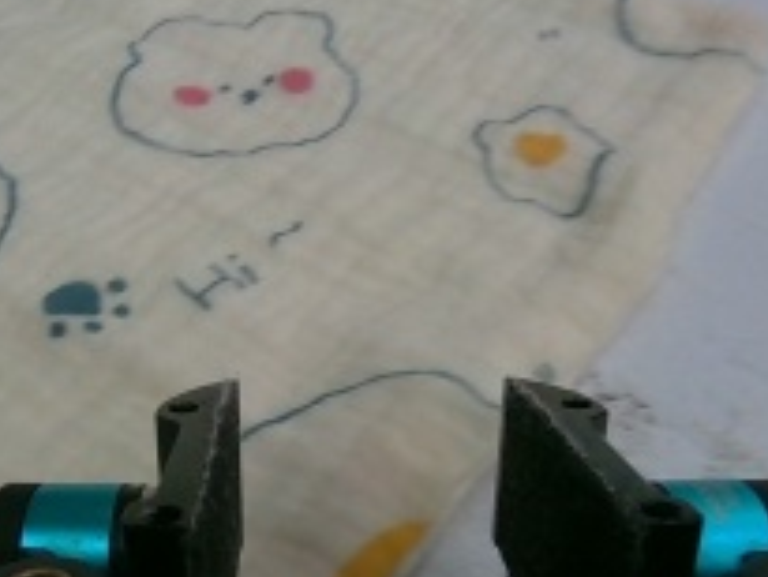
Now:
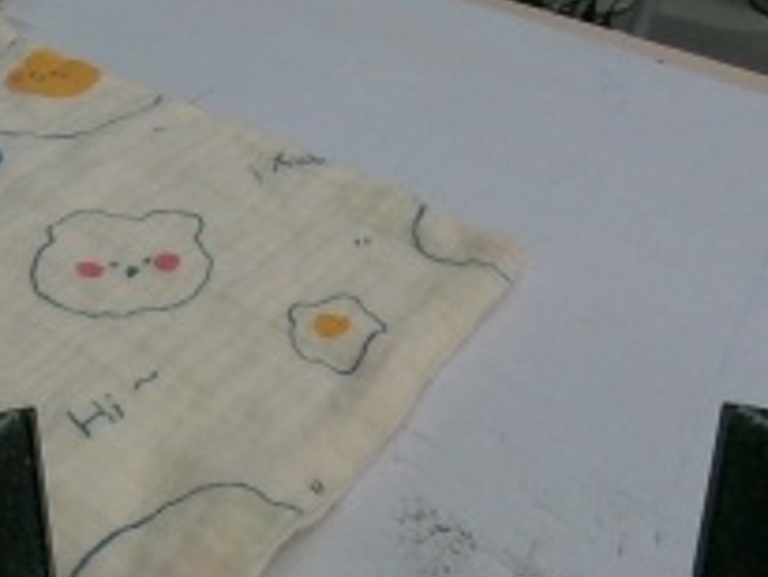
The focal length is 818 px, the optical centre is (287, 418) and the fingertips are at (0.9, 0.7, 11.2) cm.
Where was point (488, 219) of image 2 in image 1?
out of view
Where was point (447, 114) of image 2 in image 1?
out of view
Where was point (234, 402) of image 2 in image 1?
[416, 259]
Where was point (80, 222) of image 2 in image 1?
[171, 35]
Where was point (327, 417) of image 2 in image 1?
[554, 274]
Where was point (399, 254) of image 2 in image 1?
[603, 48]
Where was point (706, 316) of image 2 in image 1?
out of view
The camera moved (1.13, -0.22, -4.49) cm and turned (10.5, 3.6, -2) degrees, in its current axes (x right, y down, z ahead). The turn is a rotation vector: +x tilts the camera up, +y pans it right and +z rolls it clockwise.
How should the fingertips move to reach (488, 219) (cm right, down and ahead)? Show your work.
Match in image 1: out of view, so can't triangulate
Depth by eye ≈ 26.5 cm
Right of the camera = (x - centre x) · depth / focal length = (488 - 287) · 26.5 / 818 = 6.5 cm
Down from the camera = (y - centre y) · depth / focal length = (219 - 418) · 26.5 / 818 = -6.4 cm
Offset = (right, down, depth) - fingertips = (6.5, -6.4, 26.5) - (0.9, 0.7, 11.2) = (5.6, -7.1, 15.3) cm
If I closed now, would that point be between the fingertips? no
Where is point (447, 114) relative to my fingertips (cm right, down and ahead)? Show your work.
Match in image 1: out of view, so can't triangulate
Depth by eye ≈ 31.2 cm
Right of the camera = (x - centre x) · depth / focal length = (447 - 287) · 31.2 / 818 = 6.1 cm
Down from the camera = (y - centre y) · depth / focal length = (114 - 418) · 31.2 / 818 = -11.6 cm
Offset = (right, down, depth) - fingertips = (6.1, -11.6, 31.2) - (0.9, 0.7, 11.2) = (5.2, -12.3, 20.0) cm
If I closed now, would that point be between the fingertips? no
